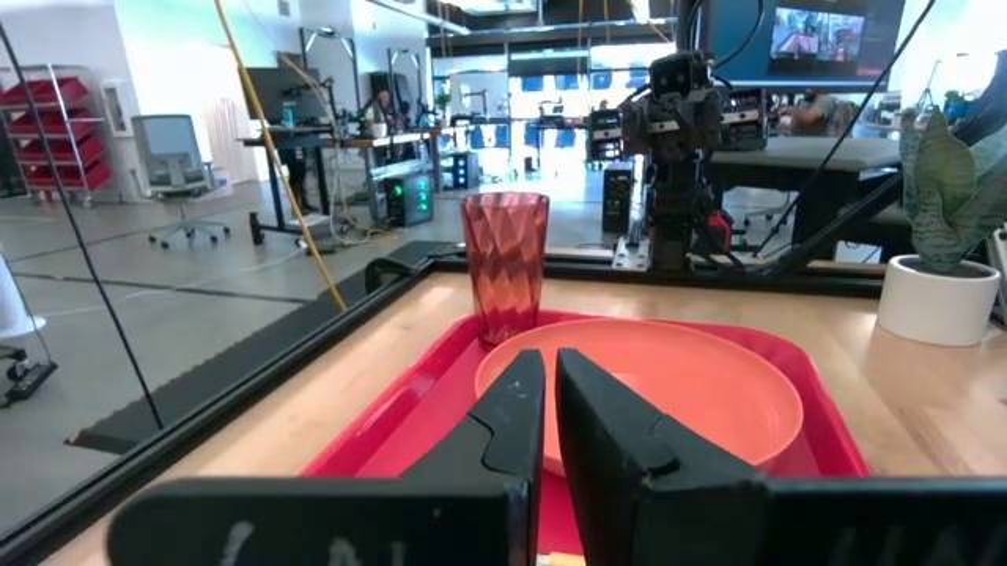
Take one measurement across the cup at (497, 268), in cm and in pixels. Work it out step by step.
Real size ≈ 7.3 cm
Edges: (469, 268), (542, 268)
Apparent size = 542 − 469 = 73 px
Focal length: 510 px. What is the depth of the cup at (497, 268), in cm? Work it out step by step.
Distance = focal length × real size / apparent size = 510 × 7.3 / 73 = 51.0 cm
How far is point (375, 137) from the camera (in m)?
4.106
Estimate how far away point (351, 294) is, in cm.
285.1
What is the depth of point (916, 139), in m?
0.533
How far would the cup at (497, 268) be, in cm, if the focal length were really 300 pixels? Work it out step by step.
Distance = focal length × real size / apparent size = 300 × 7.3 / 73 = 30.0 cm
